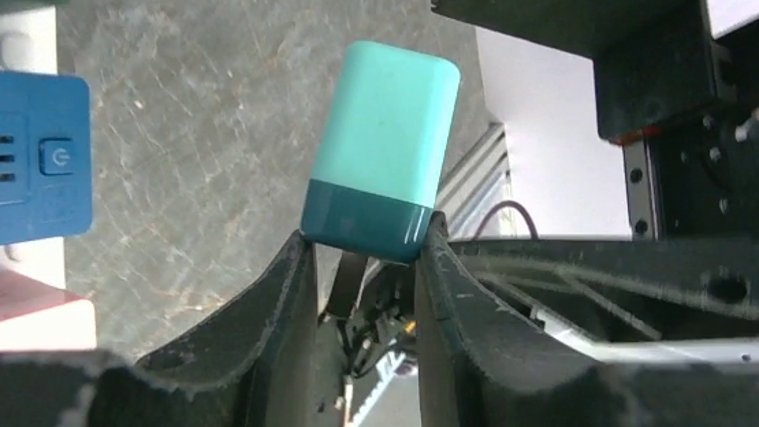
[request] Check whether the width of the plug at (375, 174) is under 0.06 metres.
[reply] Yes
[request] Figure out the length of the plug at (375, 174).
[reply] 0.045 metres
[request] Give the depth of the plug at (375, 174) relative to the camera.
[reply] 0.126 metres
